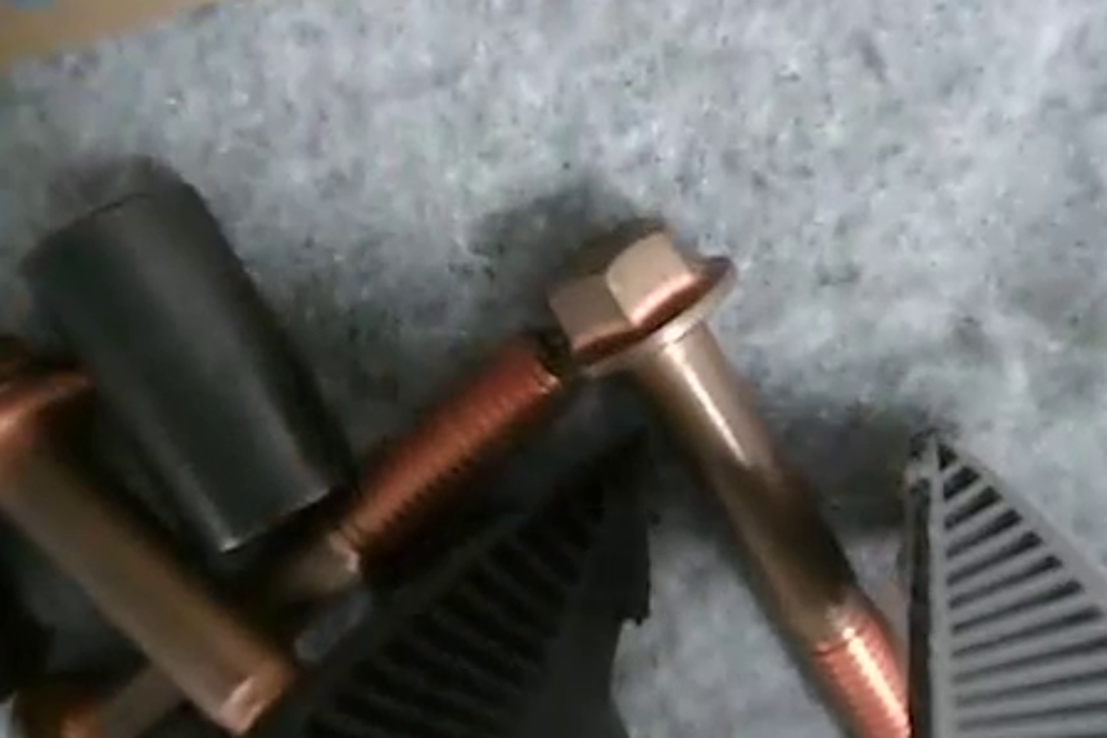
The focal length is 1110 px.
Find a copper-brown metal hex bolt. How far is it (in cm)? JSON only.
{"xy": [632, 305], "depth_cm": 10.7}
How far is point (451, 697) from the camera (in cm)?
9.1
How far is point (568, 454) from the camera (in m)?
0.123
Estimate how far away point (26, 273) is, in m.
0.109
